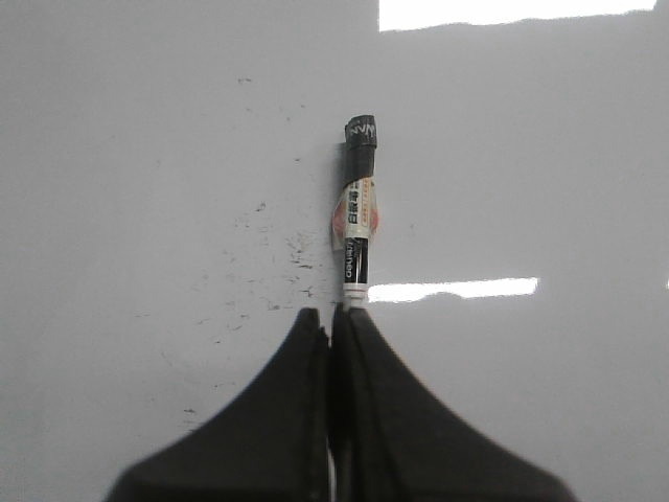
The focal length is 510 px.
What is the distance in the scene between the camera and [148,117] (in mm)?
354

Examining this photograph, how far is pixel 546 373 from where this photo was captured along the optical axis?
0.33 meters

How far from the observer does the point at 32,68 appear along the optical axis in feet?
1.18

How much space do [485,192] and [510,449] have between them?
0.532ft

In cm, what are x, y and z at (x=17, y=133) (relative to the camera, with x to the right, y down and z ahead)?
(-21.7, -6.4, 35.2)

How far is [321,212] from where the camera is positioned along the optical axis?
34.5 cm

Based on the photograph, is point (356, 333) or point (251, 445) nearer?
point (251, 445)

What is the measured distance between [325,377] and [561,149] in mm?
306

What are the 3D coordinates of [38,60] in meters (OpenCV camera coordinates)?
(-0.208, -0.117, 0.362)

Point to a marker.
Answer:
(358,214)

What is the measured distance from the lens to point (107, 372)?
0.32 metres

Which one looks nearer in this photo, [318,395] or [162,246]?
[318,395]

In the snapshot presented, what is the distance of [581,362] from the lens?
327 mm

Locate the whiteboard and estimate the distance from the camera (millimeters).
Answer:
[158,157], 349 millimeters

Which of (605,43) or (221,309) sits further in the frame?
(605,43)

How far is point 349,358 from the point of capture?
0.331ft

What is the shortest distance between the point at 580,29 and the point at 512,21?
0.05 metres

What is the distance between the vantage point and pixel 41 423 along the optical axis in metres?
0.32

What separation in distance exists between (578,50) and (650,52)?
51mm
